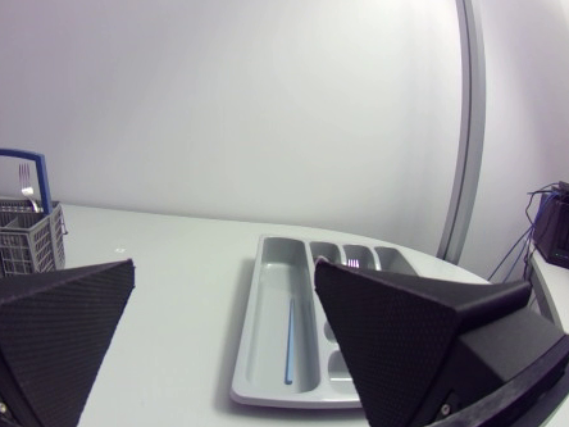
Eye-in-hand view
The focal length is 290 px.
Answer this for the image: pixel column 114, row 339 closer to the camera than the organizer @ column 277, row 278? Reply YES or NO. YES.
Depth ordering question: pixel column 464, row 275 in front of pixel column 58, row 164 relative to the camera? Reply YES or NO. YES.
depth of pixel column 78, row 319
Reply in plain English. Looks like 0.055 m.
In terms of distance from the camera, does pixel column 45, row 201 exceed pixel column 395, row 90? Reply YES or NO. NO.
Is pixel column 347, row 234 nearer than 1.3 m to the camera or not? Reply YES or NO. YES.
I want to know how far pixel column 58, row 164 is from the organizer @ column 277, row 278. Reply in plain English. Just about 0.746 m.
